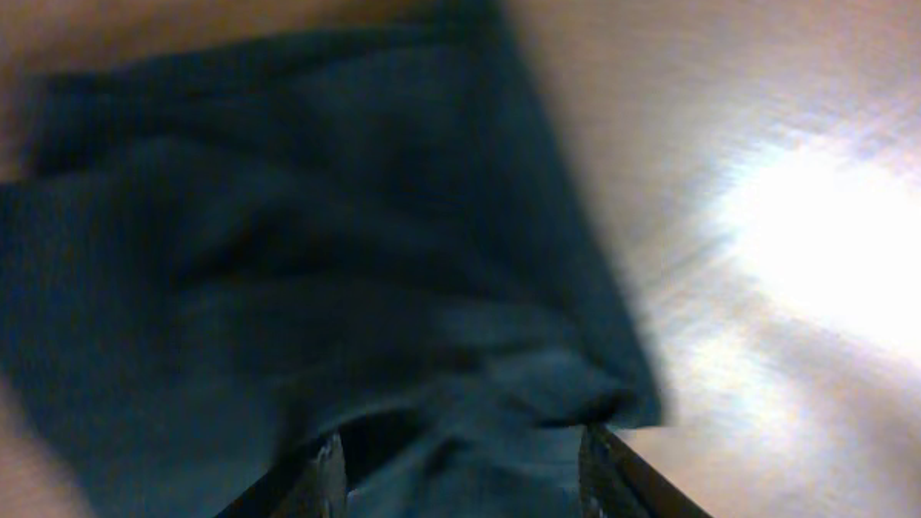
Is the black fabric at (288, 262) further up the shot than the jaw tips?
yes

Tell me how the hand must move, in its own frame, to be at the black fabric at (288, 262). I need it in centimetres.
5.7 centimetres left, 0.4 centimetres up, 7.7 centimetres forward

